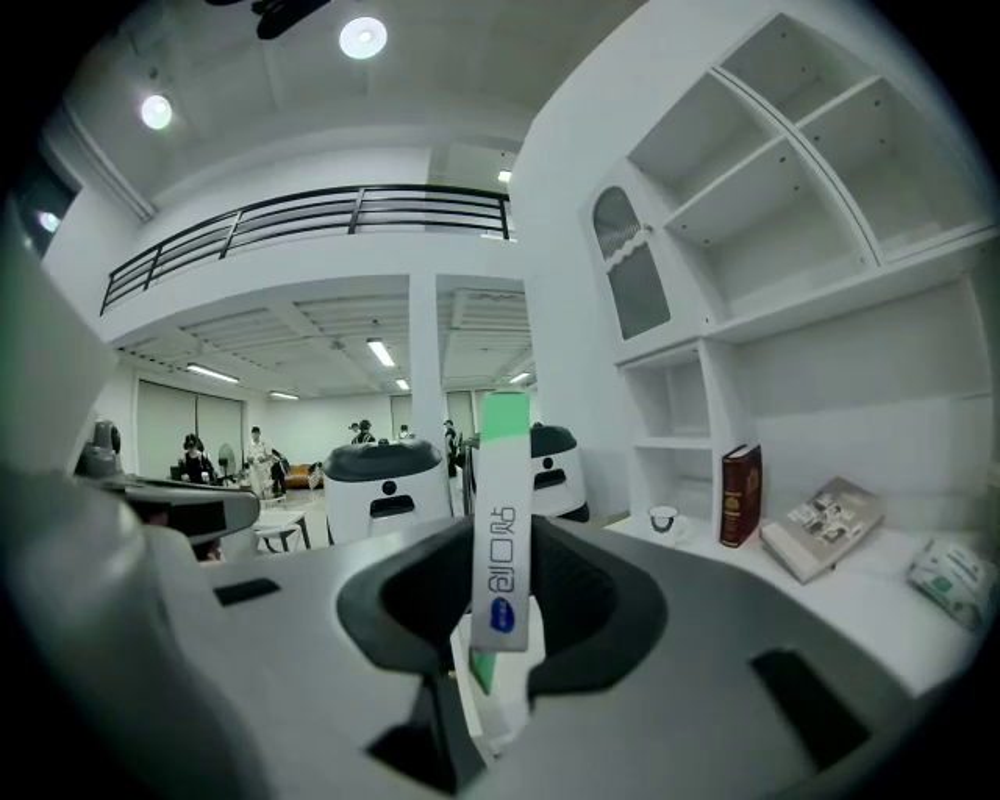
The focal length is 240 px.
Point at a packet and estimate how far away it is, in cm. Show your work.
Location: (502, 532)
Opposite edges: (473, 521), (530, 523)
Apparent size = sqrt((530 - 473)^2 + (523 - 521)^2) = 57 px
Real size: about 2.4 cm
Depth = focal length * real size / apparent size = 240 * 2.4 / 57 = 10.1 cm
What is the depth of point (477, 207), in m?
2.247
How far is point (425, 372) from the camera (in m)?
1.716
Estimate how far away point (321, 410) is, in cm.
451.4
